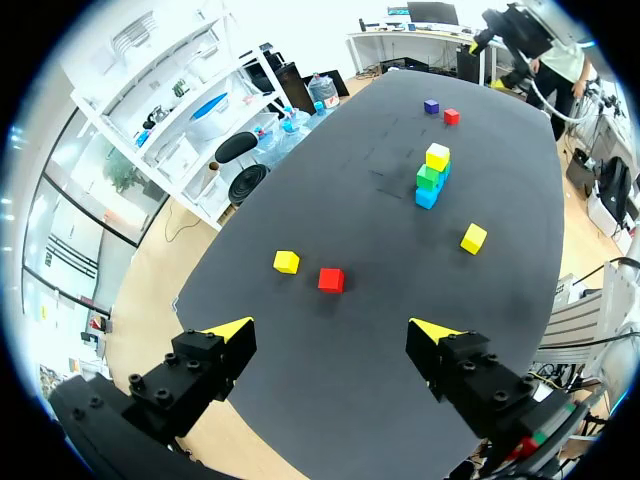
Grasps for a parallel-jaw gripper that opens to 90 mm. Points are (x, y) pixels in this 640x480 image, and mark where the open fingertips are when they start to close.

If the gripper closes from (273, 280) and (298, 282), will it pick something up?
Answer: No

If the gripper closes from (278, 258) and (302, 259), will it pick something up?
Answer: Yes

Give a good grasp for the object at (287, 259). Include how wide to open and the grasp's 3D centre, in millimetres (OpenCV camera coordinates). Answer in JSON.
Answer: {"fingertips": [[284, 285], [290, 245]], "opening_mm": 76, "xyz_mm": [-75, 36, 365]}

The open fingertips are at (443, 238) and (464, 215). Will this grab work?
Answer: No

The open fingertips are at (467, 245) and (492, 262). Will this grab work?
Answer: No

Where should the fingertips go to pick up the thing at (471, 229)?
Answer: [[458, 233], [484, 250]]

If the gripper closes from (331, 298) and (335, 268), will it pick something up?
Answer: Yes

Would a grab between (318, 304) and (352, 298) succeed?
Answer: No

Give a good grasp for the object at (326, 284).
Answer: [[317, 287], [350, 282]]

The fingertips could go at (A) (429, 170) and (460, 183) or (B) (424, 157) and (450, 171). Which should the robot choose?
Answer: B

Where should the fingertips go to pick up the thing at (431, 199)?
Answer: [[422, 159], [451, 171]]

